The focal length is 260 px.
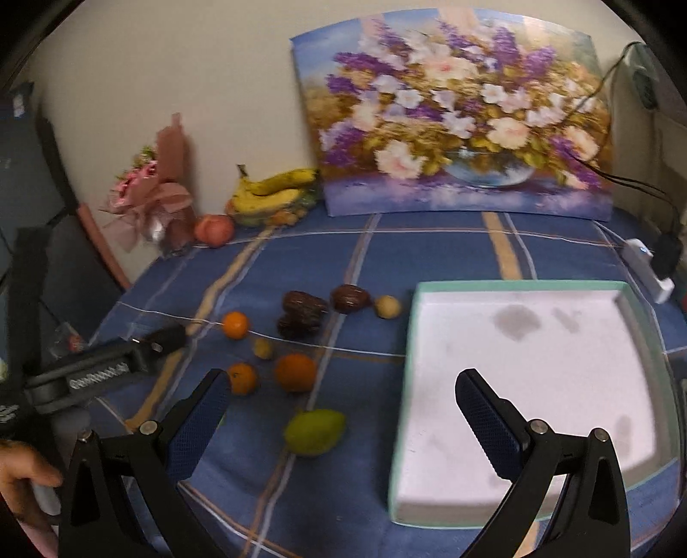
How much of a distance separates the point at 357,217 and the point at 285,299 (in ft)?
0.78

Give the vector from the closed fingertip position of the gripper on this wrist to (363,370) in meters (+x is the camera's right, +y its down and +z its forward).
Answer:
(0.020, 0.037, 0.119)

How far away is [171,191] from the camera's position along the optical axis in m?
0.45

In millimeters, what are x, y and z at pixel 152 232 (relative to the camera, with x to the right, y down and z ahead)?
(-429, -141, 471)

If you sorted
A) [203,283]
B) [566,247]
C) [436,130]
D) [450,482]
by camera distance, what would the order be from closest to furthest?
1. [450,482]
2. [566,247]
3. [436,130]
4. [203,283]

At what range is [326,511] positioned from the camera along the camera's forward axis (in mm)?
155

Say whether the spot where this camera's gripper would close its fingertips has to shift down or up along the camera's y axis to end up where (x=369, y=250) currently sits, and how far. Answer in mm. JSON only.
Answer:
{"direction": "up", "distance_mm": 102}

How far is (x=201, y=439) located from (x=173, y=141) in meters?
0.62

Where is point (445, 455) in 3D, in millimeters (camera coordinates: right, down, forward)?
(81, 126, 167)

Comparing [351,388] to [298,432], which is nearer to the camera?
[298,432]

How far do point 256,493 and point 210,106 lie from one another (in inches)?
29.32

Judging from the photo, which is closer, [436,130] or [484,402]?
[484,402]

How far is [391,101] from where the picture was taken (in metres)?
0.35

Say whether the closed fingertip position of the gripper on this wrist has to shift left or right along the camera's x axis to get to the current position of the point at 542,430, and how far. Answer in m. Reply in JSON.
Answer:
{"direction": "right", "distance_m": 0.061}

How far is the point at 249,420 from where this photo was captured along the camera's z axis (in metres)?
0.23

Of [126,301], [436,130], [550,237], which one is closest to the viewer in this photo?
[550,237]

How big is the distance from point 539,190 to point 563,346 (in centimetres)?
29.7

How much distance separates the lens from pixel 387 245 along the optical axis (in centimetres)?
38.0

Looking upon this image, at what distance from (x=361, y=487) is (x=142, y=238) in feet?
2.15

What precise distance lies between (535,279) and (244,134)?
636 mm

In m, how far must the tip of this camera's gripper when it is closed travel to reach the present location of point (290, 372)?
0.12

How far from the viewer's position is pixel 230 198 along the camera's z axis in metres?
0.58

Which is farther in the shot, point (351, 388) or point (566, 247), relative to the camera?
point (566, 247)

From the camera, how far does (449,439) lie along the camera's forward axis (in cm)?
17.5

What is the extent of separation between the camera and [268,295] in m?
0.36

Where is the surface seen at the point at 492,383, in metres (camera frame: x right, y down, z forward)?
(0.133, 0.079, 0.197)

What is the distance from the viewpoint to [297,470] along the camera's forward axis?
0.19 metres
